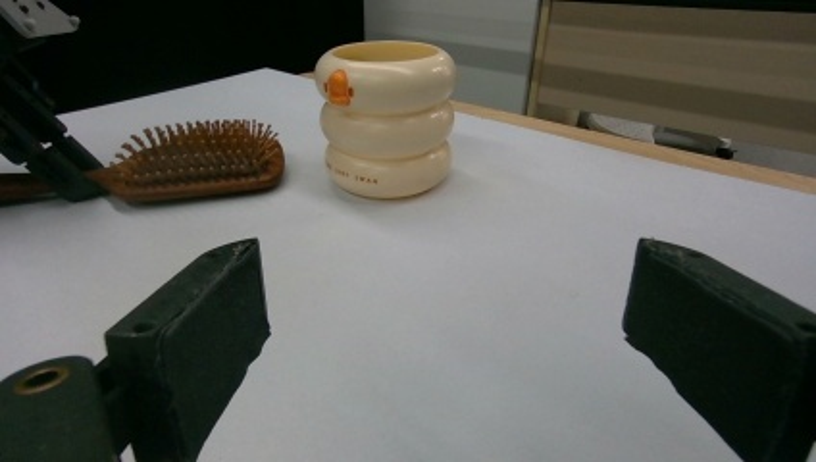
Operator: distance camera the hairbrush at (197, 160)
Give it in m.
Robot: 0.325 metres
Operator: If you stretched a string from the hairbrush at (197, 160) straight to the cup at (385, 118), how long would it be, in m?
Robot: 0.156 metres
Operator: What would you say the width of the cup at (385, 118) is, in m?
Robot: 0.098 metres
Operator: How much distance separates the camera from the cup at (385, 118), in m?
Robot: 0.285 metres
